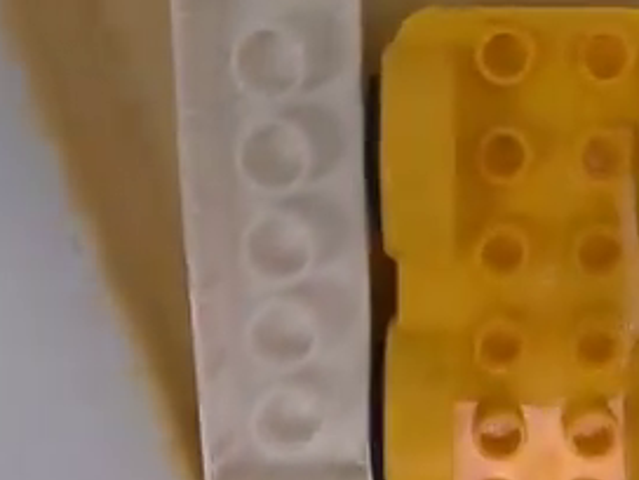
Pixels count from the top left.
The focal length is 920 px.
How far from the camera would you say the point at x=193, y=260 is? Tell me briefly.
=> The camera is 17.0 centimetres from the point at x=193, y=260.
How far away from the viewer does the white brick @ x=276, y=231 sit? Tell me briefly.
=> About 16.6 centimetres.
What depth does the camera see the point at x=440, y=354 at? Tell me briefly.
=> Roughly 15.6 centimetres.
